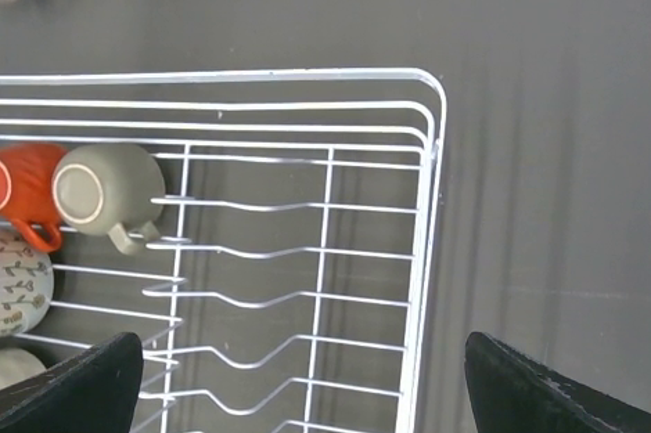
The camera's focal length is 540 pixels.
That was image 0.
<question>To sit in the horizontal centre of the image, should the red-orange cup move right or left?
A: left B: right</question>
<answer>B</answer>
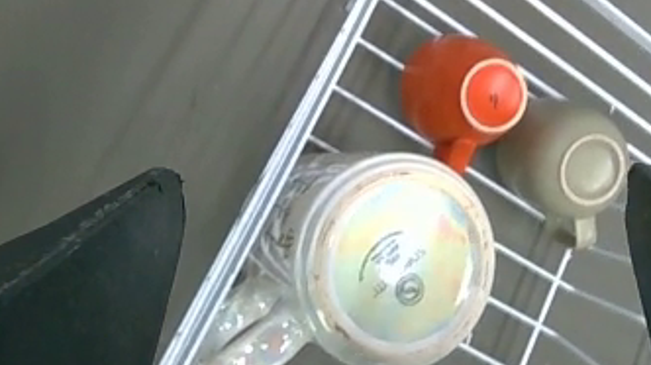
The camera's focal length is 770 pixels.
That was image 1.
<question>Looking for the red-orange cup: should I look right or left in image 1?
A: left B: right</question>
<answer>B</answer>
